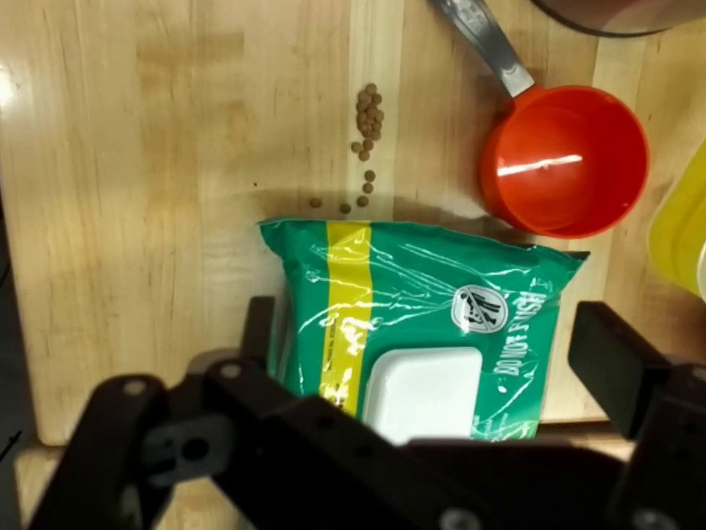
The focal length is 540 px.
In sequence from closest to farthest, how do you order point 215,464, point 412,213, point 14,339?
point 215,464, point 412,213, point 14,339

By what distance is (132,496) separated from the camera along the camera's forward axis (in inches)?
3.22

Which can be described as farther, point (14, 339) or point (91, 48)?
point (14, 339)

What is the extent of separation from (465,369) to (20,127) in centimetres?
25.6

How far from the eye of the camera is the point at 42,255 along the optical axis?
0.281 m

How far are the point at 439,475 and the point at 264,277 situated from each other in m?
0.233

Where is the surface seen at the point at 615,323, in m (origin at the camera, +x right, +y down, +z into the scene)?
(0.069, 0.015, 0.144)

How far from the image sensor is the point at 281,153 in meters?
0.285

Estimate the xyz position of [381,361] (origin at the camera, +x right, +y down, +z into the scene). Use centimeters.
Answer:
(1.4, 4.8, 27.1)

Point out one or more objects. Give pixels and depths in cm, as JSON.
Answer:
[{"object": "disinfecting wipes pack", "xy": [416, 271], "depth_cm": 27.0}, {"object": "white lid", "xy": [427, 390], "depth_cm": 27.6}, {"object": "red measuring cup", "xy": [565, 163], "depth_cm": 28.8}, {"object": "yellow-edged container", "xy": [702, 221], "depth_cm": 27.6}]

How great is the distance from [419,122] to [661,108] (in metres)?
0.136

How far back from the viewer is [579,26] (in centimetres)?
28.4

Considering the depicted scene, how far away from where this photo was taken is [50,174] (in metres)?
0.271

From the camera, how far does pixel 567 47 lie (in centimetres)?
29.1

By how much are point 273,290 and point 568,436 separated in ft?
0.728

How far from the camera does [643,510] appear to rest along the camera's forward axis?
74 millimetres

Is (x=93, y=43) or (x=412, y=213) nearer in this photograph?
(x=93, y=43)

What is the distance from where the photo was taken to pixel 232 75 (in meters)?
0.271
